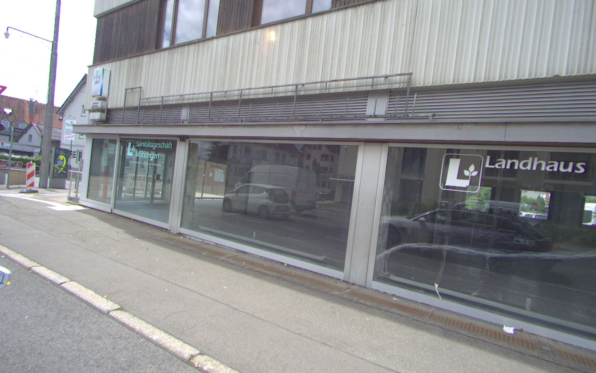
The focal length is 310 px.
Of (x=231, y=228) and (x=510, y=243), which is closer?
(x=231, y=228)

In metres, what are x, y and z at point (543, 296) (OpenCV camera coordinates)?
(4.19, 1.68, 5.26)

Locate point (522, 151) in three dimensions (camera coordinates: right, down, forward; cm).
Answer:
(286, -54, 392)

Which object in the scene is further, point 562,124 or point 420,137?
point 420,137

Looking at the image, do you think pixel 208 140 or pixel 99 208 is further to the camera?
pixel 99 208

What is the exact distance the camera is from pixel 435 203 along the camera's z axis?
9535mm

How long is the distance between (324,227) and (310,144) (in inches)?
242

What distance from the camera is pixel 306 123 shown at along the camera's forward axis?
524 cm

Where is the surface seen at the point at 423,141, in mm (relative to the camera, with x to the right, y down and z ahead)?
(1800, -739, 4453)

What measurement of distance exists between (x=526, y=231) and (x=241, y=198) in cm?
1168

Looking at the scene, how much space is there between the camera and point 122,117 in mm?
9087

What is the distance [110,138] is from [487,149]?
10.0m

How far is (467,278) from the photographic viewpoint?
597 centimetres

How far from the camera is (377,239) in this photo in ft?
16.0

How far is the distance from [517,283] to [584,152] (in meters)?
3.41

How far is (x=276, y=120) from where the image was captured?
584cm

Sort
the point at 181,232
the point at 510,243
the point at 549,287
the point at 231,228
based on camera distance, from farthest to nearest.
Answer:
the point at 510,243 → the point at 231,228 → the point at 181,232 → the point at 549,287

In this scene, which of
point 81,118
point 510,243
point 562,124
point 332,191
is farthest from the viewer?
point 81,118

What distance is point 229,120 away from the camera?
6.38 m

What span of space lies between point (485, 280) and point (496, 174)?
9.00m

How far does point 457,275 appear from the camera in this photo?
5961 mm

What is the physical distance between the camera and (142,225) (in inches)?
324

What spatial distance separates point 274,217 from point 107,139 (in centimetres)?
619
